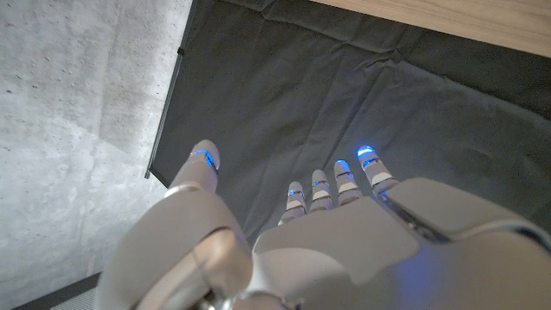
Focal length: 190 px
In the depth comparison of point [306, 179] and point [407, 85], the closer one is point [407, 85].
Looking at point [264, 99] and point [412, 143], the camera sits closer to point [412, 143].
Of point [437, 43] and point [148, 27], the one sitting further away is point [148, 27].
The z-distance from the camera to point [467, 13] is 32 centimetres.
